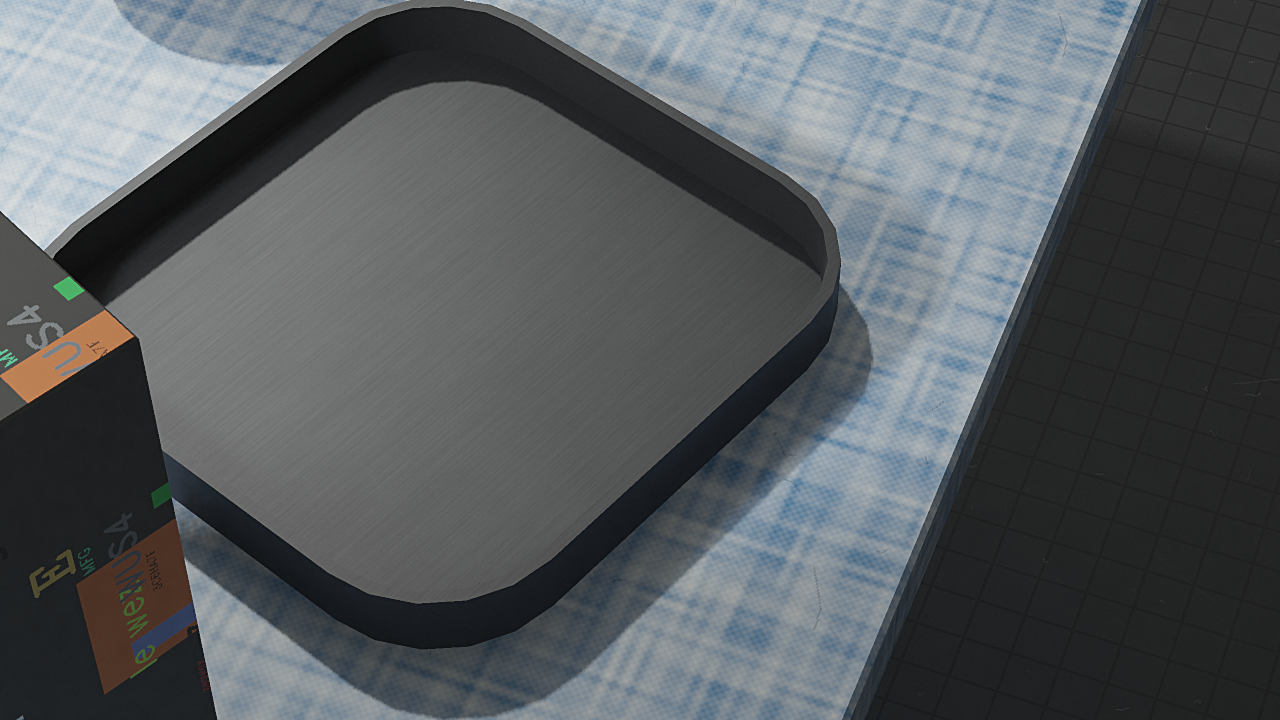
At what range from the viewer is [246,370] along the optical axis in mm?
911

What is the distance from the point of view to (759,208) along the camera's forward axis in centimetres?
95.6

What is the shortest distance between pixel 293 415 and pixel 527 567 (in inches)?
4.40

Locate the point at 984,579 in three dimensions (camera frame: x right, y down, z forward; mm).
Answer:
(200, 127, 1607)

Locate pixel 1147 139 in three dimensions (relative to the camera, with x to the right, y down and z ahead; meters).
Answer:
(0.338, -0.147, 1.844)

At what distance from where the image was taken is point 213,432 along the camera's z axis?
89.4 cm

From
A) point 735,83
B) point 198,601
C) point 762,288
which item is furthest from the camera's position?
point 735,83

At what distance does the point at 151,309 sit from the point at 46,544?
26.1 cm

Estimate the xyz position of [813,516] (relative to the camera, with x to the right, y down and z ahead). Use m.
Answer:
(0.055, 0.049, 0.876)

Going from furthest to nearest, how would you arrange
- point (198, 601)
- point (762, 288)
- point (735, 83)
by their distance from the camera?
point (735, 83) > point (762, 288) > point (198, 601)

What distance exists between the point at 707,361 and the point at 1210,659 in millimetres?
742

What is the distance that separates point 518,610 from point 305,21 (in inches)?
11.34

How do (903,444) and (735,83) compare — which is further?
(735,83)

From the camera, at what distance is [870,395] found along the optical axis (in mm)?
908

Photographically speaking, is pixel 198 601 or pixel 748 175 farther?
pixel 748 175

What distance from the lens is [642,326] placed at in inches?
36.37

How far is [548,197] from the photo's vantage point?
0.96 m

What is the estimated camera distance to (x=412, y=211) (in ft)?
3.14

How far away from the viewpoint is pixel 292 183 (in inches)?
38.08

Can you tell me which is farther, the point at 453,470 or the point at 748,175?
the point at 748,175

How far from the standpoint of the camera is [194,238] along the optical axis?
95.0cm

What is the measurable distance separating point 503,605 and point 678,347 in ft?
0.41

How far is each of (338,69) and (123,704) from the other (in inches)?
12.70
